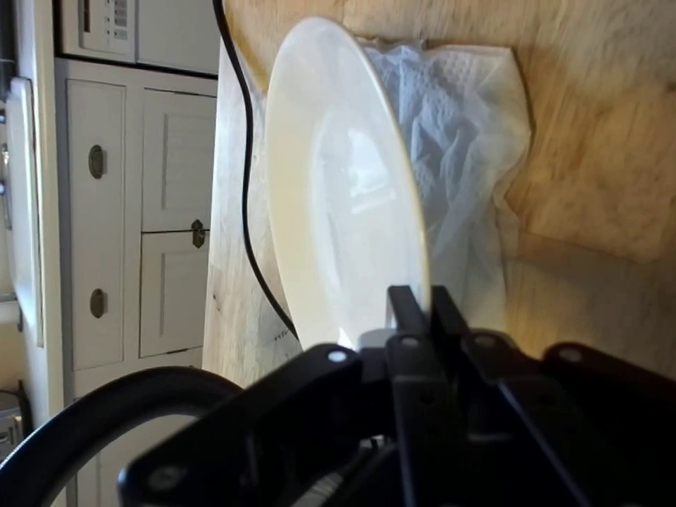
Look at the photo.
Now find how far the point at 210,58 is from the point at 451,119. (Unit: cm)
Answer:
125.5
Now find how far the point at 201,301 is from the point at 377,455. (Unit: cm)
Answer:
148.8
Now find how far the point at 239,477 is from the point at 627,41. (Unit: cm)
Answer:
18.4
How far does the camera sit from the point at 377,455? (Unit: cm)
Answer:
9.3
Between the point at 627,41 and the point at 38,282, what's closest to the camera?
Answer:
point at 627,41
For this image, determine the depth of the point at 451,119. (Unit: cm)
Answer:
23.2
